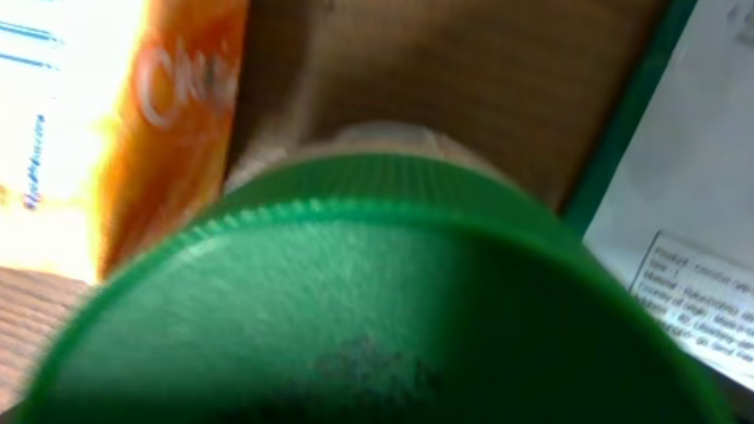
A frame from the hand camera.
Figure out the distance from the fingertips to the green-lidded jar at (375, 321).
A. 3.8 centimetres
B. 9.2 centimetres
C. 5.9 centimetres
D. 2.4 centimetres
C

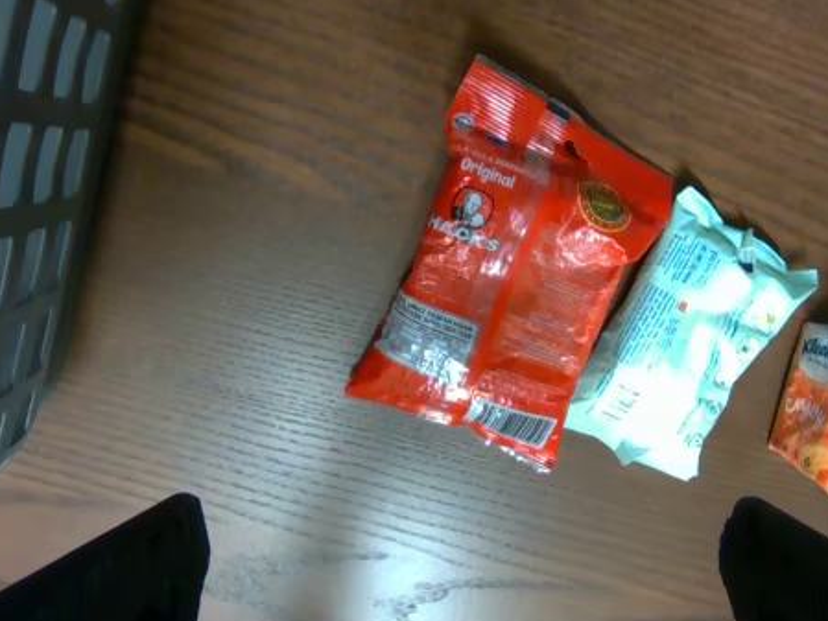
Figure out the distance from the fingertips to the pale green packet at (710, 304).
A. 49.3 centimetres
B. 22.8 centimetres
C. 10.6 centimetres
B

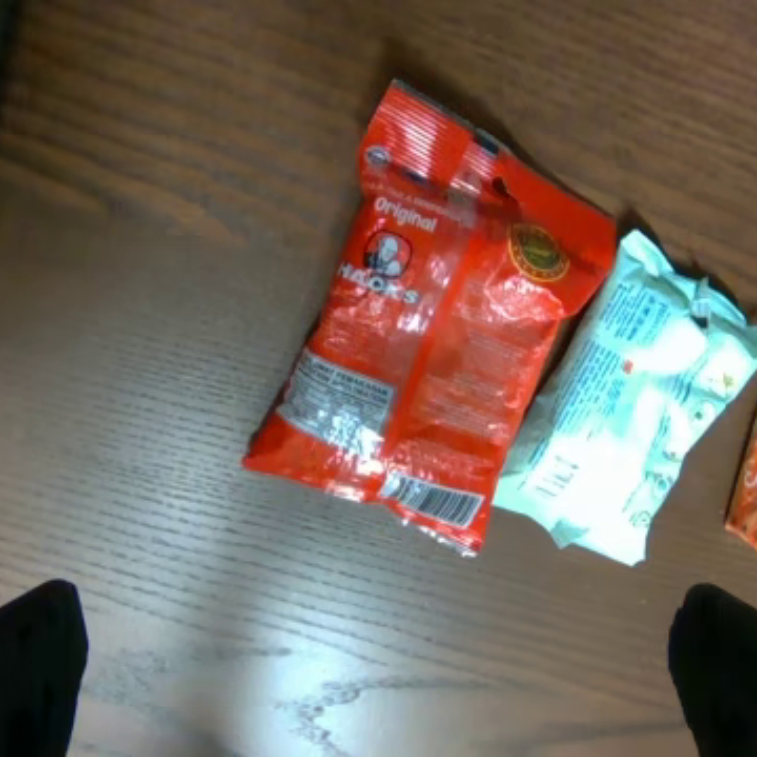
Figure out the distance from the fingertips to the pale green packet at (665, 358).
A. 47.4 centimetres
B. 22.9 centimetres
B

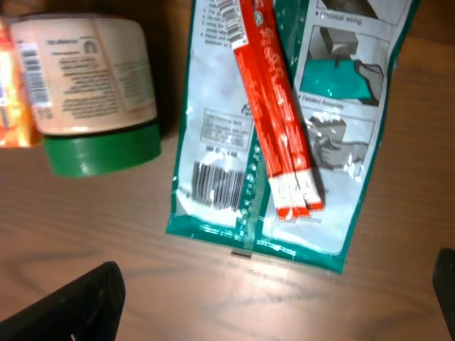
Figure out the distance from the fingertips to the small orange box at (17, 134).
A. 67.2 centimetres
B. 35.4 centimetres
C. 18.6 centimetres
C

